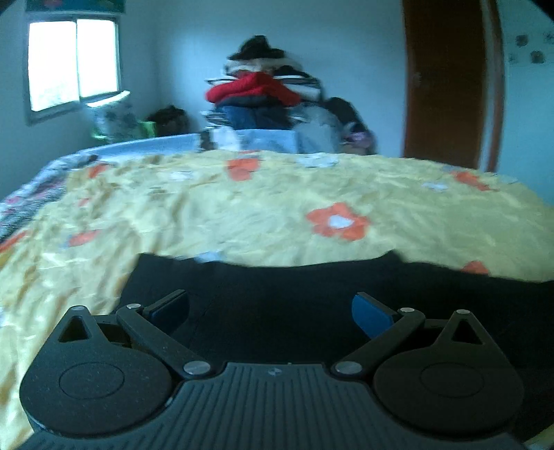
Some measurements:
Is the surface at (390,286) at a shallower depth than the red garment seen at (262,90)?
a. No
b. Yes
b.
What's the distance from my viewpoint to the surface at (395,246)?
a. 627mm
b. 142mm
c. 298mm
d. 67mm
c.
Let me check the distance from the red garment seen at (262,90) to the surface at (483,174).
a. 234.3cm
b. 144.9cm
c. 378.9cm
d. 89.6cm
b.
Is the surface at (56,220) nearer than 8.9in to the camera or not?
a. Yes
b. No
b.
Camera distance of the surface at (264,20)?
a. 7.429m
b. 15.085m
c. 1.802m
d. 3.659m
c.
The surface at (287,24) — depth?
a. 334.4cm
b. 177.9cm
b.
